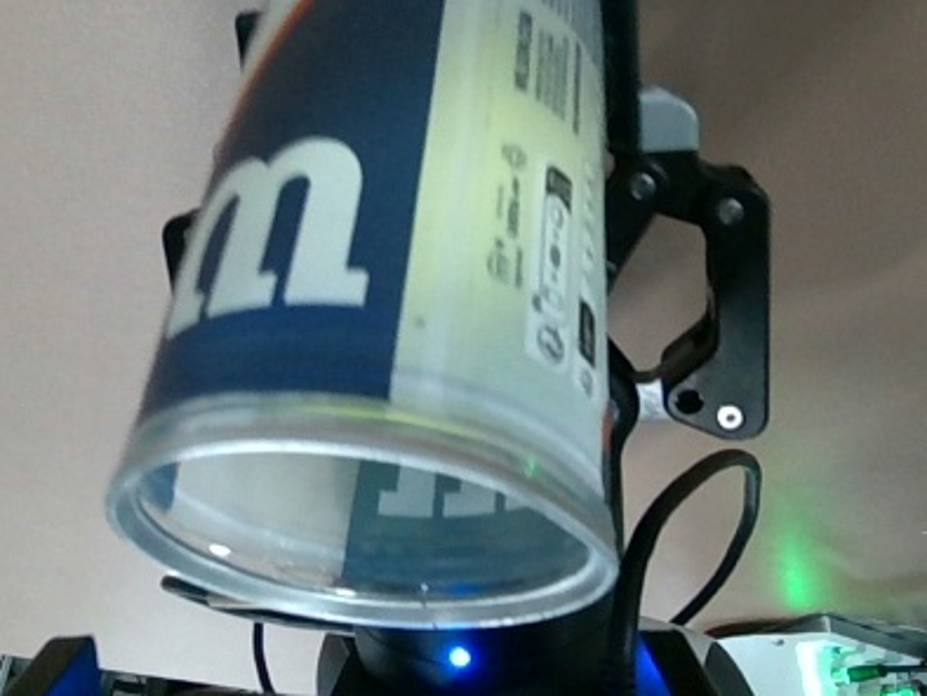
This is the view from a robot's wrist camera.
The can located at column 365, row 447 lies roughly 7.1 centimetres from the fingertips.
